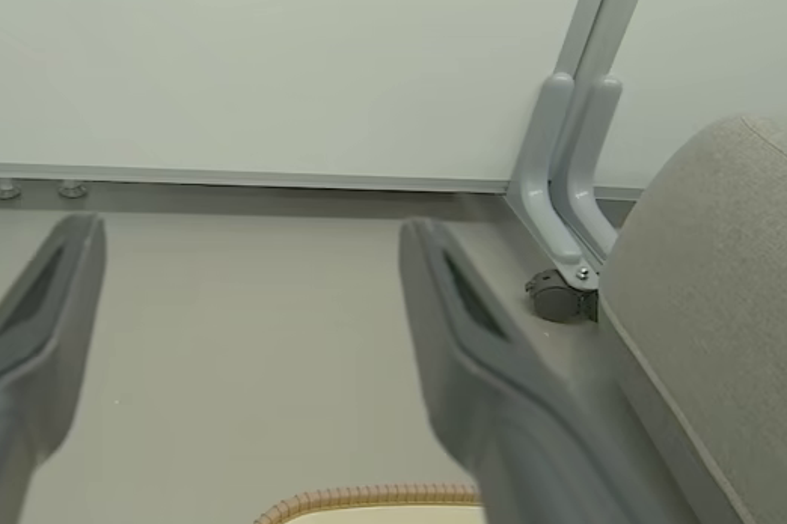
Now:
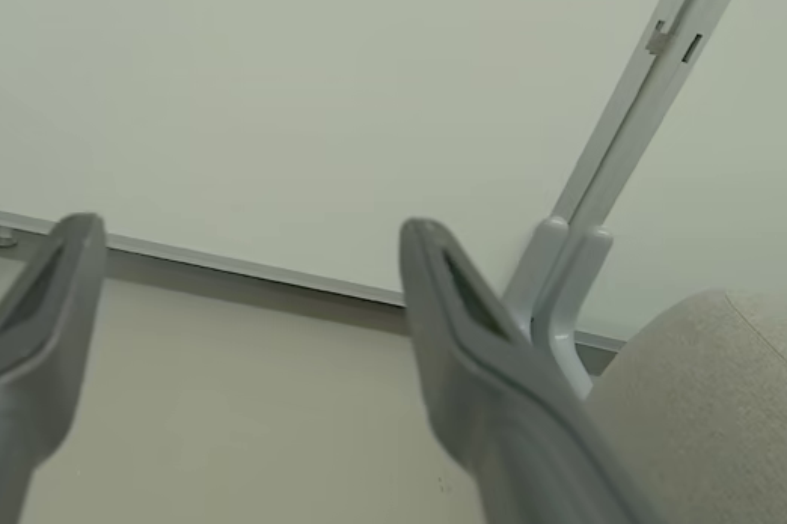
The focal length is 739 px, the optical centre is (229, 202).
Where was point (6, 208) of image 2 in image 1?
[1, 159]
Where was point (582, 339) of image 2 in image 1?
[602, 194]
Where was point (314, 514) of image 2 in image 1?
[354, 405]
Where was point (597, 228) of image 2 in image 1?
[604, 76]
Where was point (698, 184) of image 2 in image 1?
[702, 13]
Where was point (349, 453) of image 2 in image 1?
[381, 342]
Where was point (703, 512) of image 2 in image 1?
[742, 339]
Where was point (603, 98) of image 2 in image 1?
out of view
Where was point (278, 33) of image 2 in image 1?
out of view
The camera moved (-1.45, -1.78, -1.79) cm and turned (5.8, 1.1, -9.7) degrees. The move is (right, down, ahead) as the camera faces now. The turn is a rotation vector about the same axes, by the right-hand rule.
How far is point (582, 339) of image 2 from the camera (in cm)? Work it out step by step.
Same point in image 1: (602, 194)
Lens distortion: small
Corrected for the turn = (602, 194) rotated by (-5.8, -1.1, 9.7) degrees = (577, 330)
Parallax in y = 330 − 339 = -9 px, too small to triangulate
Depth ≈ 102.3 cm
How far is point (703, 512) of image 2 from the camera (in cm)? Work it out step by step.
Same point in image 1: (742, 339)
Lens distortion: too large to triangulate
Depth ≈ 54.3 cm
